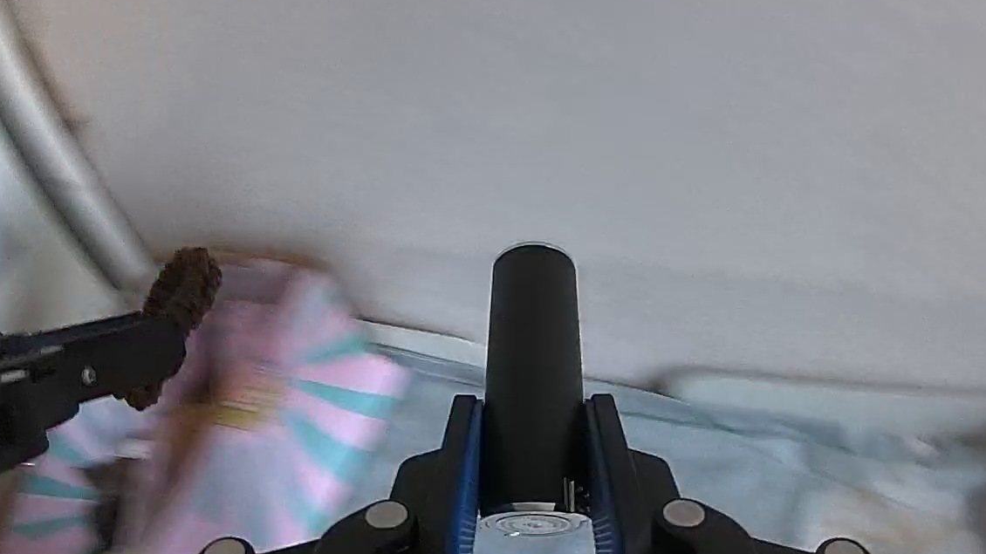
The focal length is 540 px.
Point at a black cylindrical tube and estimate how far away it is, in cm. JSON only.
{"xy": [532, 427], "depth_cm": 10.9}
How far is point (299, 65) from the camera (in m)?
0.218
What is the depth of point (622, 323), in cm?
27.4
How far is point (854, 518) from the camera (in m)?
0.236
